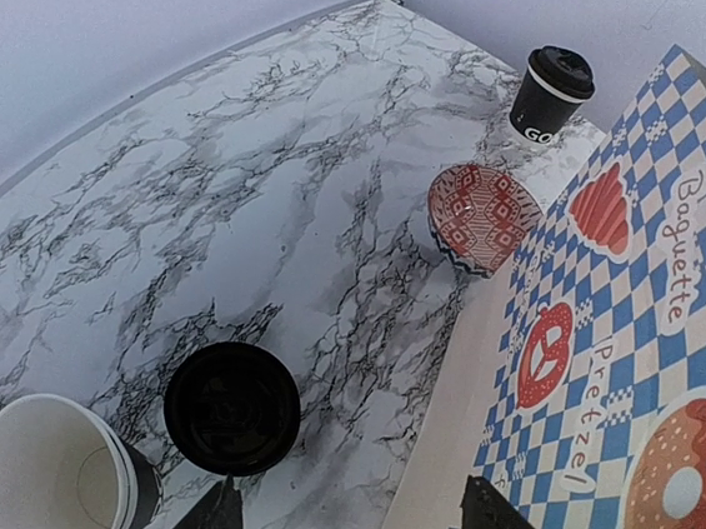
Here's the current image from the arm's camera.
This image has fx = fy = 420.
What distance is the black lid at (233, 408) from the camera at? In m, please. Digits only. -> 0.268
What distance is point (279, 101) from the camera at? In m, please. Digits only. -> 0.473
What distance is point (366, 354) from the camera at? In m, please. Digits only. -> 0.334
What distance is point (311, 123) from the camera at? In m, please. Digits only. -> 0.462
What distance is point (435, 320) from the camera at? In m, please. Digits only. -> 0.360
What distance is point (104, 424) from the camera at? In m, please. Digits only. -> 0.175
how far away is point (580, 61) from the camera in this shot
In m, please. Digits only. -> 0.427
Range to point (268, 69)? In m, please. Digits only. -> 0.506
